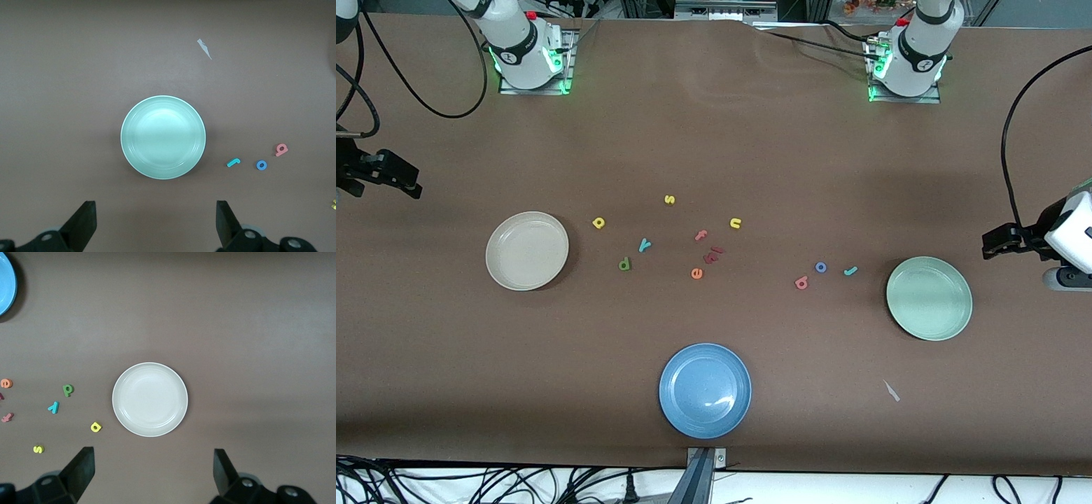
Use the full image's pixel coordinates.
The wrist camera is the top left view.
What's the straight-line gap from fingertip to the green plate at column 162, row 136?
The green plate at column 162, row 136 is located 33.3 cm from the end effector's fingertips.
